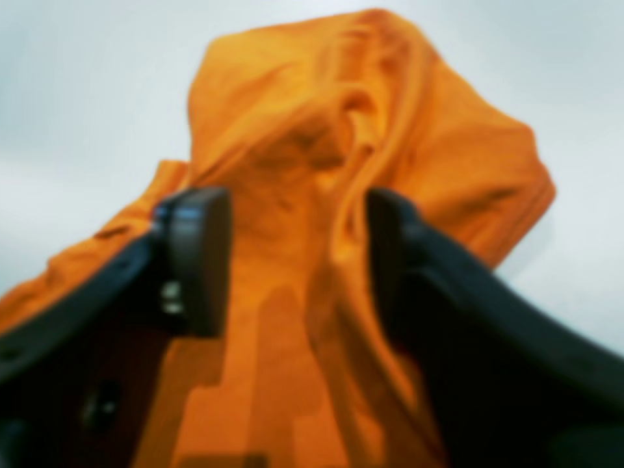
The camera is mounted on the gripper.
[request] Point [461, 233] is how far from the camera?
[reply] 4.5 in
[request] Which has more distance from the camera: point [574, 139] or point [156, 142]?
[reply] point [156, 142]
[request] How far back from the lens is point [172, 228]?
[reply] 3.3 in
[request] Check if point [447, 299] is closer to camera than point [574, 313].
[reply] yes
